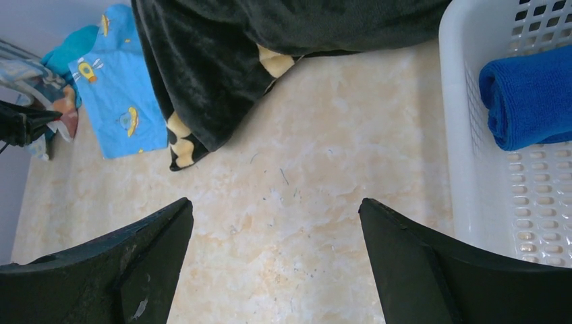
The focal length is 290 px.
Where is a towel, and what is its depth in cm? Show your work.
Position in the image: (525, 82)
Edges: (523, 56), (539, 143)
Span in pixels = √((539 - 523)² + (143 - 56)²) = 88 px
Real span ≈ 6.3 cm
Distance from the camera = focal length × real span / span in pixels = 290 × 6.3 / 88 = 20.8 cm
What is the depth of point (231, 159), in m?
0.41
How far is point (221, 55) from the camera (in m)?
0.32
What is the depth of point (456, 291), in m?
0.07
